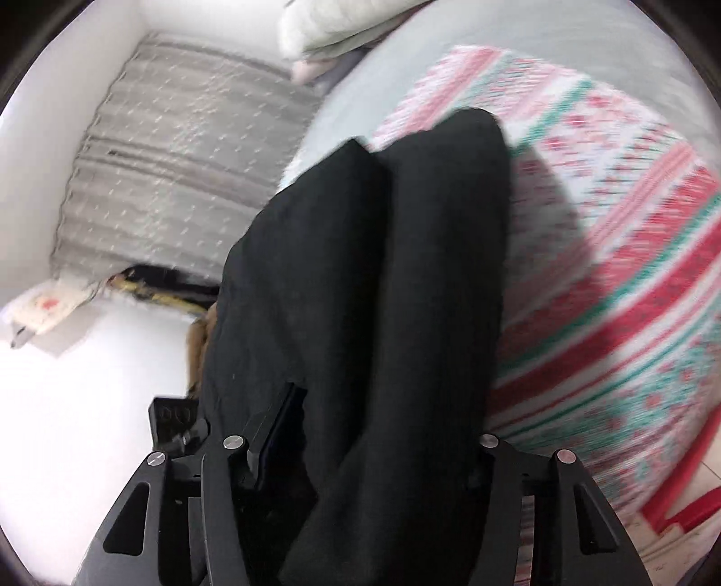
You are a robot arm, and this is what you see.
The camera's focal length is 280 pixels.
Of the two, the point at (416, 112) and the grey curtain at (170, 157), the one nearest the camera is the point at (416, 112).
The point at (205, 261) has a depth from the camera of 218 centimeters.
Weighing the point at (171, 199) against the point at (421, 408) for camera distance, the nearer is the point at (421, 408).
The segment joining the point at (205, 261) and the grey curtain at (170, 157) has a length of 105 centimeters.
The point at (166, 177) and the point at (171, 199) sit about 22 centimeters from each other.
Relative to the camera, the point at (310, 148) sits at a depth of 94 centimeters.
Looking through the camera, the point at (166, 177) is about 177 centimeters away.
